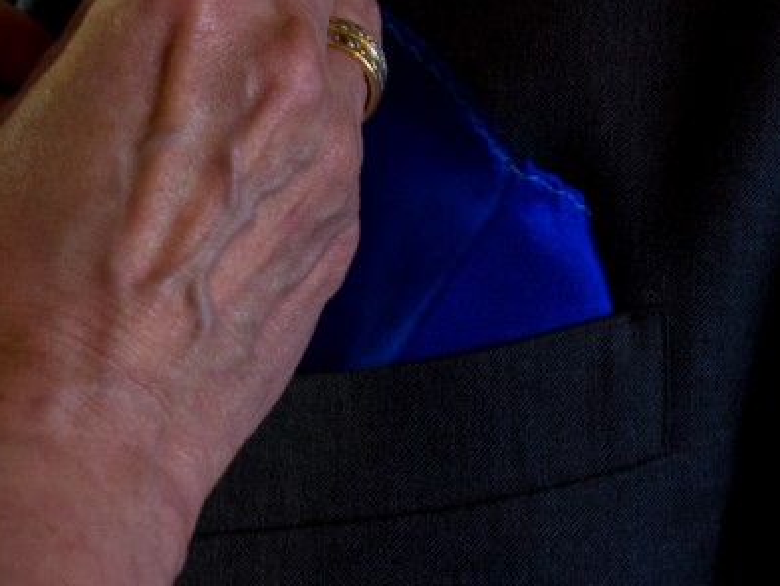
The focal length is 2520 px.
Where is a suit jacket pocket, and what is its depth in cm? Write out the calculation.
Pixel: (453, 430)
Edge pixels: (211, 497), (663, 374)
Span in the image = √((663 - 211)² + (497 - 374)²) = 468 px
Physical span ≈ 10.1 cm
Depth = focal length × physical span / span in the image = 2520 × 10.1 / 468 = 54.4 cm
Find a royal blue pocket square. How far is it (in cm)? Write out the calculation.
Pixel: (453, 231)
Edge pixels: (421, 40), (461, 346)
Span in the image = √((461 - 421)² + (346 - 40)²) = 309 px
Physical span ≈ 6.6 cm
Depth = focal length × physical span / span in the image = 2520 × 6.6 / 309 = 53.8 cm
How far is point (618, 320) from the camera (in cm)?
54.5
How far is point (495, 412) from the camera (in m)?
0.54
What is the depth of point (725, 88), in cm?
54.2
